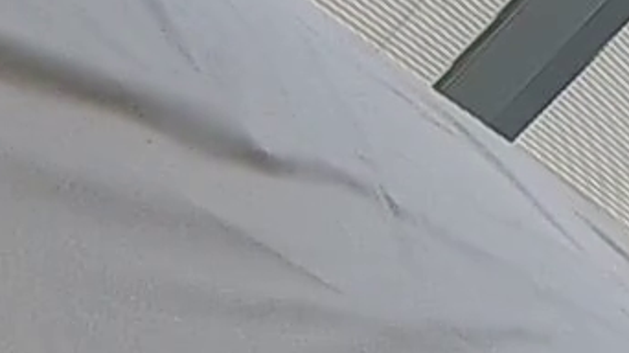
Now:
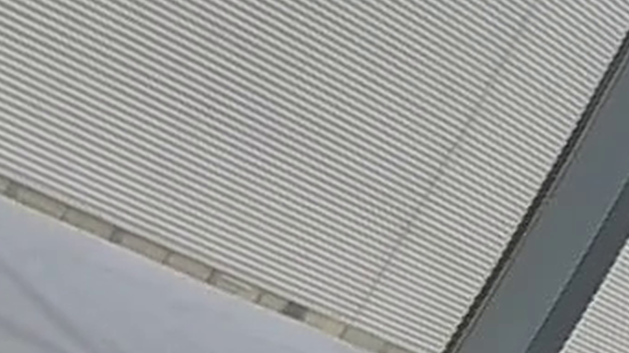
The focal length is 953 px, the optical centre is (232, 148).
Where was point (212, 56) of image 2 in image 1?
out of view
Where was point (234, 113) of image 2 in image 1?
out of view
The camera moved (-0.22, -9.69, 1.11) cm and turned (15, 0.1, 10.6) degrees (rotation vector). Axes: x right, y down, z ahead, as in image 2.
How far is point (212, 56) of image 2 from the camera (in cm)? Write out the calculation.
Same point in image 1: out of view, so can't triangulate
Estimated depth ≈ 130.0 cm
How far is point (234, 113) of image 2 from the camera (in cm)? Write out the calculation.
Same point in image 1: out of view, so can't triangulate
Estimated depth ≈ 133.1 cm
